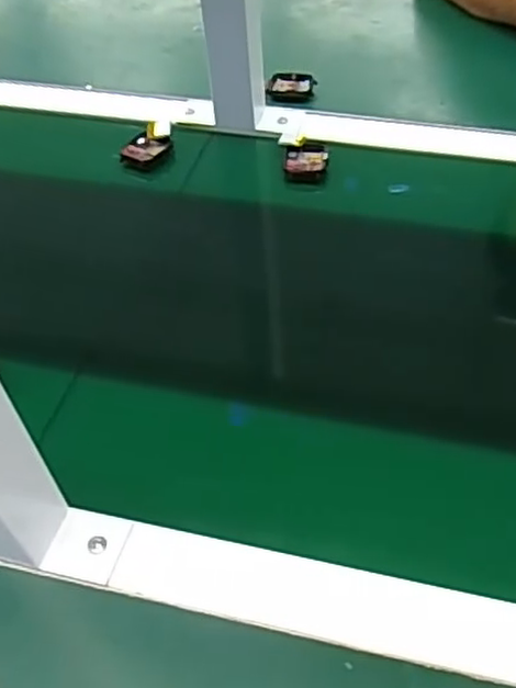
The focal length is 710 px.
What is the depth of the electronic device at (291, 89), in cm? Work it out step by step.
Endpoints: (266, 87), (314, 88)
Physical size: about 4.8 cm
Size in pixels = sqrt((314 - 266)^2 + (88 - 87)^2) = 48 px
Depth = focal length * physical size / size in pixels = 710 * 4.8 / 48 = 71.0 cm
